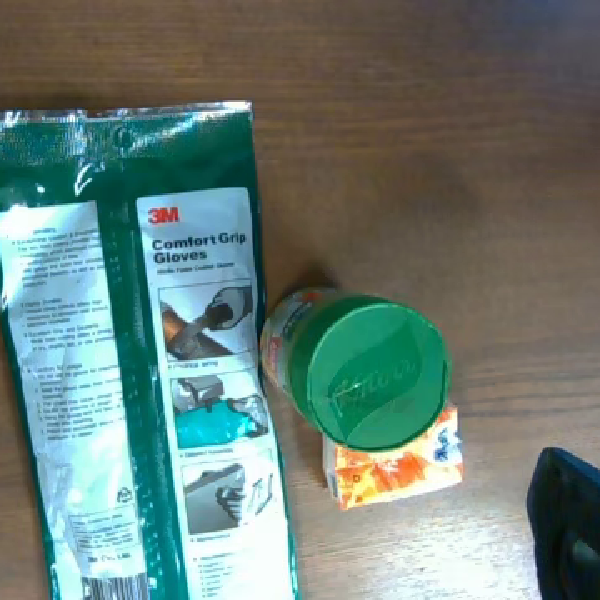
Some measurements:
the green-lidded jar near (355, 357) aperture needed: 3.5 inches
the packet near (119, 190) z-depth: 10.7 inches
